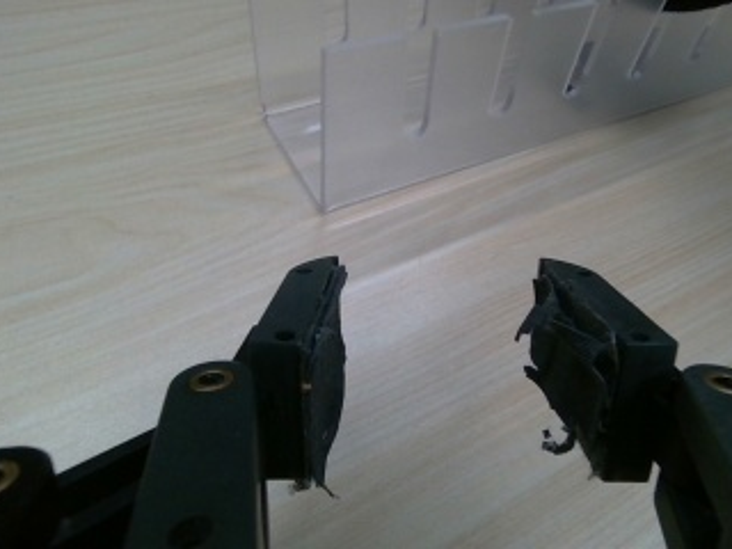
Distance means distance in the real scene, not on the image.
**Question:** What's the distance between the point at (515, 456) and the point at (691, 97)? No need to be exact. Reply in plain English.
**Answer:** About 236 mm, straight-line.

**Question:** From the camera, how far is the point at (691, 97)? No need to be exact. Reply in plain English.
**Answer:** The camera is 264 mm from the point at (691, 97).

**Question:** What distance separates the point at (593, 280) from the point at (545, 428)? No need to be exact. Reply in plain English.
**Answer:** Looks like 80 mm.

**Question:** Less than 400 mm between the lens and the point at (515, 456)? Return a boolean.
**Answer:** true

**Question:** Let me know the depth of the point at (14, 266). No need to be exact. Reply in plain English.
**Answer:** The point at (14, 266) sits about 179 mm away.

